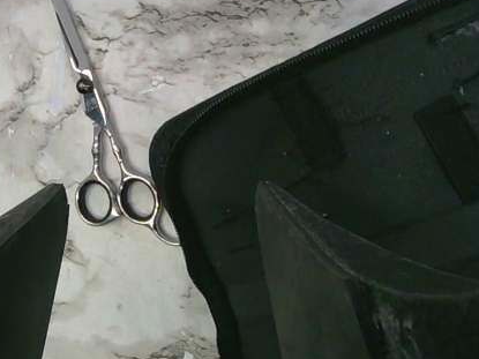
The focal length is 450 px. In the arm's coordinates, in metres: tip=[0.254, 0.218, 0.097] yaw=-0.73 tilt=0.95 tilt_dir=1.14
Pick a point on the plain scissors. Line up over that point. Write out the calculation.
Plain scissors: at (89, 89)
Going straight down, the gripper lands at: (222, 176)
Error right in the picture ≈ -0.075 m
Error up in the picture ≈ 0.047 m
Picture right, in the arm's axes = (cos(yaw), sin(yaw)) = (cos(-0.73), sin(-0.73)) = (0.745, -0.667)
Picture up, in the arm's axes = (-sin(yaw), cos(yaw)) = (0.667, 0.745)
Move = error right × picture right + error up × picture up = -0.075 × (0.745, -0.667) + 0.047 × (0.667, 0.745) = (-0.025, 0.085) m
New position = tip + move = (0.254, 0.218) + (-0.025, 0.085) = (0.229, 0.303) m
Length of the move = √((-0.025)² + 0.085²) = 0.089 m
Lined up before the move (within 0.02 m)? 0.089 ≥ 0.02, so no
